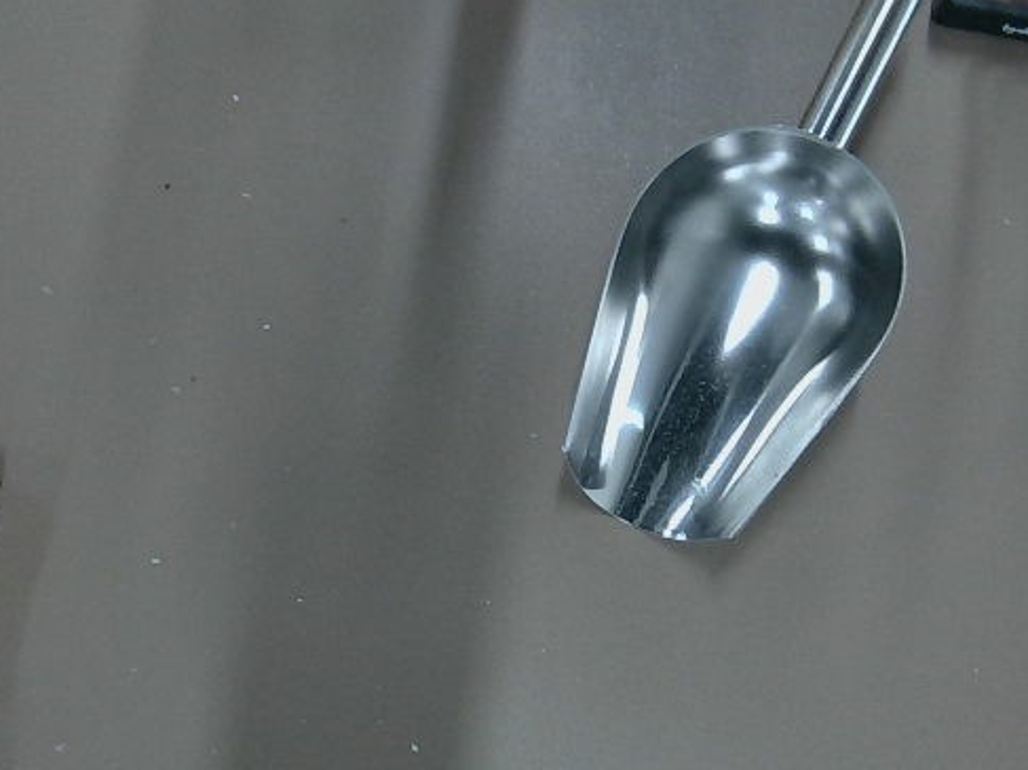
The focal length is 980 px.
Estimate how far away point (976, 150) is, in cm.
37.7
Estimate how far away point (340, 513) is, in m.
0.364
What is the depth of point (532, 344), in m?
0.371
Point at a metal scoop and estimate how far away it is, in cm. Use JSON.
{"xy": [754, 283], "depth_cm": 34.7}
